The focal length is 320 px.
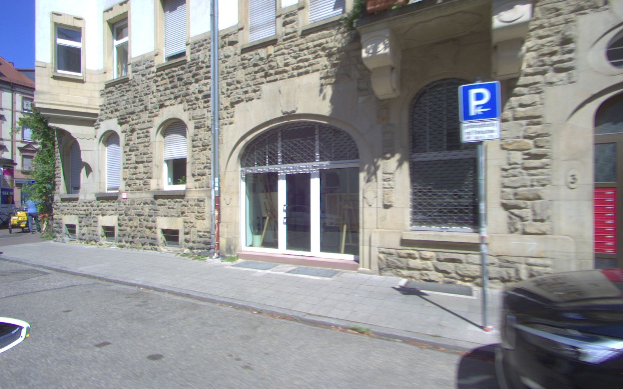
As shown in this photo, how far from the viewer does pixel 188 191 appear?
29.6ft

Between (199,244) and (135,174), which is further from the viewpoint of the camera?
(135,174)

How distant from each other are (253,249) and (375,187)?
3.78m

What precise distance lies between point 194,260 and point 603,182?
8469 mm

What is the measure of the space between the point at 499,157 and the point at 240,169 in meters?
5.92

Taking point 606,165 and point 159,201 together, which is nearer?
point 606,165

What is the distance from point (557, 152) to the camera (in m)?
5.06

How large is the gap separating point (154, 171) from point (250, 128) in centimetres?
386

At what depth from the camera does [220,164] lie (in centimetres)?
850

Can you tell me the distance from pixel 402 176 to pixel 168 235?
7155mm

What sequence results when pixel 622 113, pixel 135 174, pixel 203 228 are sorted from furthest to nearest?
pixel 135 174
pixel 203 228
pixel 622 113

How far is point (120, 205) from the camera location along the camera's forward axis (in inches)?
419

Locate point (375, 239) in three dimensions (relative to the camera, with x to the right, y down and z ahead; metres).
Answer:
(1.29, 0.75, 6.41)

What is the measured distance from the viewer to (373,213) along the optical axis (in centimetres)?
651

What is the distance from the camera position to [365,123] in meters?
6.59

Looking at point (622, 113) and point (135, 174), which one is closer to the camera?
point (622, 113)

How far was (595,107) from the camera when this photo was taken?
488cm

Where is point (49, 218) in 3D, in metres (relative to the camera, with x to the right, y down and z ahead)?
(-10.93, 0.73, 13.24)

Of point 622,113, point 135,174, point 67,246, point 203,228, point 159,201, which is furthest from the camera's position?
point 67,246

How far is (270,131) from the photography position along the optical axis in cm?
817

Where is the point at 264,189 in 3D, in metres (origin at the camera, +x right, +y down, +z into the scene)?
(-1.47, -0.33, 9.85)

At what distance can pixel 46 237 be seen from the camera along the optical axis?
13.2 meters

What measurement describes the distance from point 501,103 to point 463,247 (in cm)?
270
